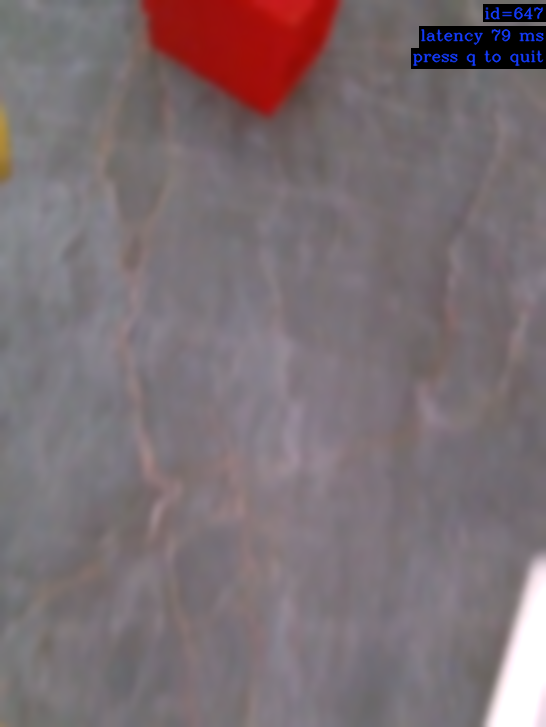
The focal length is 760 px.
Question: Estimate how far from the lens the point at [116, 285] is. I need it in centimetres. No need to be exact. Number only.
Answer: 18

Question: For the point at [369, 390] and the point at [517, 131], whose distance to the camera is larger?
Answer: point at [517, 131]

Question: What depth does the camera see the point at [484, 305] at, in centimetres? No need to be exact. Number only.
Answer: 20

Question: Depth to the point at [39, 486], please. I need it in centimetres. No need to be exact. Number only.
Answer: 16

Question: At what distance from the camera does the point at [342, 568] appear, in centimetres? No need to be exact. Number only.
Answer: 17

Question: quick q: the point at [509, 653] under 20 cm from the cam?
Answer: yes

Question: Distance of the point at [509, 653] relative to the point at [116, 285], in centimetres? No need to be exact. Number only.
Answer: 12

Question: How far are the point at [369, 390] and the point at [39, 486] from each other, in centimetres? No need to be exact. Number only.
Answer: 8

